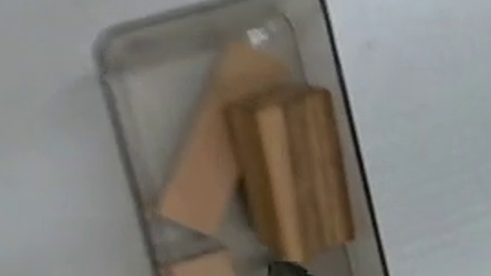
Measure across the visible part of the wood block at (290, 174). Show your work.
Physical size: about 4.0 cm
Opposite edges: (240, 183), (344, 165)
Apparent size = sqrt((344 - 240)^2 + (183 - 165)^2) = 106 px
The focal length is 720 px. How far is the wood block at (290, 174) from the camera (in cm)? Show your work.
Distance from the camera = focal length * physical size / apparent size = 720 * 4.0 / 106 = 27.2 cm
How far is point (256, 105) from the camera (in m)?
0.255
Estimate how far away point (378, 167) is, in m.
0.296
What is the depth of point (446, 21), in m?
0.288
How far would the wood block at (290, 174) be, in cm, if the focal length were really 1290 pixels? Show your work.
Distance from the camera = focal length * physical size / apparent size = 1290 * 4.0 / 106 = 48.7 cm
